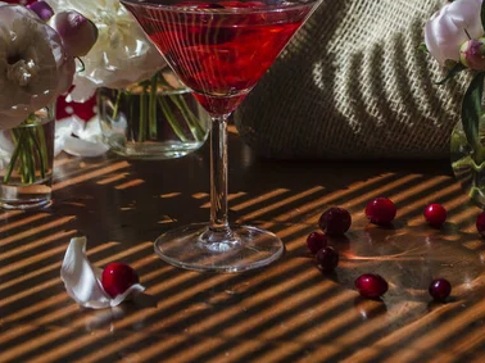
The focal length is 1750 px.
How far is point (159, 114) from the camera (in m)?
1.182
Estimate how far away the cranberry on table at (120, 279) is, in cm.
95.9
